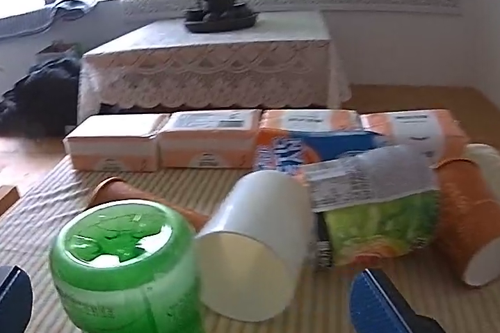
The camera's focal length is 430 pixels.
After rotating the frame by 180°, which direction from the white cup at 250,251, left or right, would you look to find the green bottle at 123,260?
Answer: Right.
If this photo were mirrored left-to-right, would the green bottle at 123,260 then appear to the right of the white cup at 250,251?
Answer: Yes.
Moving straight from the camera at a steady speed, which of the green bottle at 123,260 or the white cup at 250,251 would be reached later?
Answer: The white cup.
